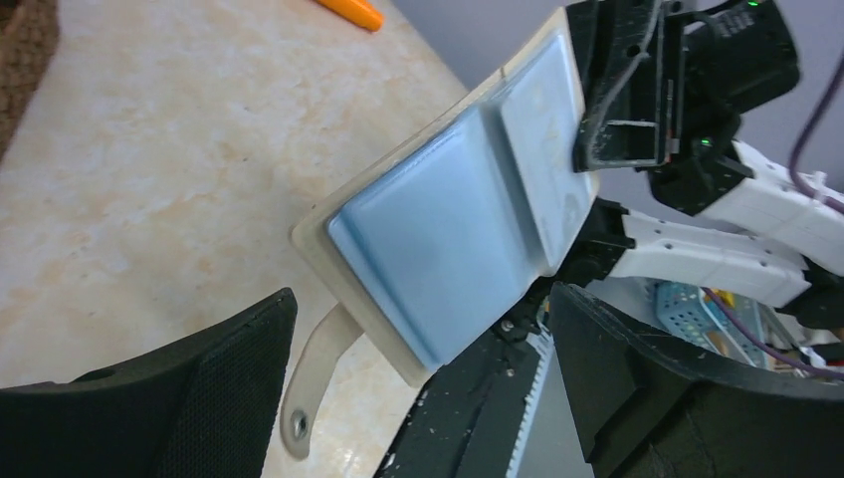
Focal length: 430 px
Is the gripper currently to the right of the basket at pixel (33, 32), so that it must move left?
yes
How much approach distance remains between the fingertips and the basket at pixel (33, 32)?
approximately 19.0 cm
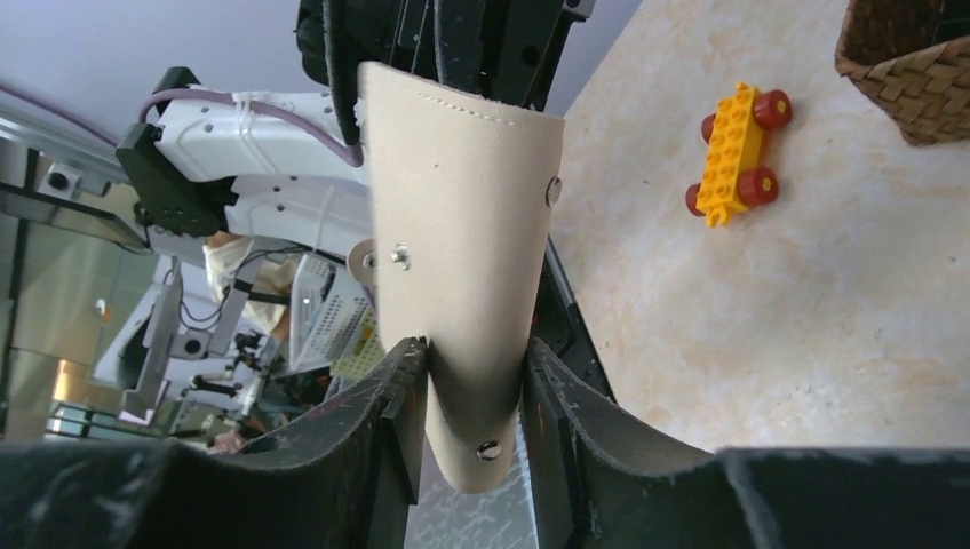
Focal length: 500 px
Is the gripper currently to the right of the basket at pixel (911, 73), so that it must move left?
no
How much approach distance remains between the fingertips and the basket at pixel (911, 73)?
approximately 14.2 cm
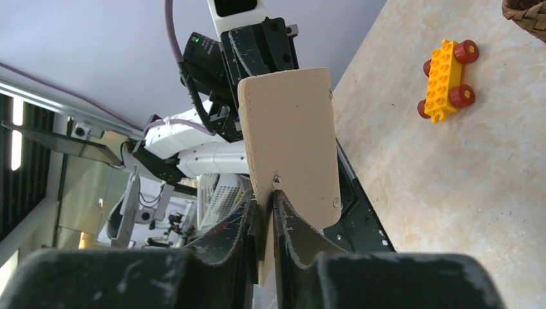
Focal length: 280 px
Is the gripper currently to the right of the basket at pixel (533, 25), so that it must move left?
no
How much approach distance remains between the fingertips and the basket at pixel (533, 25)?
approximately 15.4 cm
